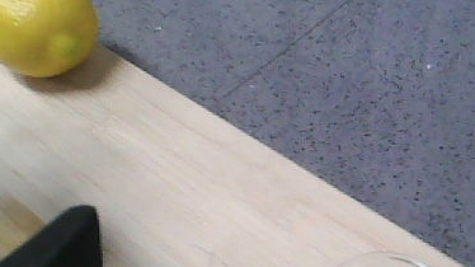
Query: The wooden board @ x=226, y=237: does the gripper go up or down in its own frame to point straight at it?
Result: down
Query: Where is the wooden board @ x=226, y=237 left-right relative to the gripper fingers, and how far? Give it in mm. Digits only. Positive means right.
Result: -34
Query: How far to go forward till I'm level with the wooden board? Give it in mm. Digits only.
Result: 159
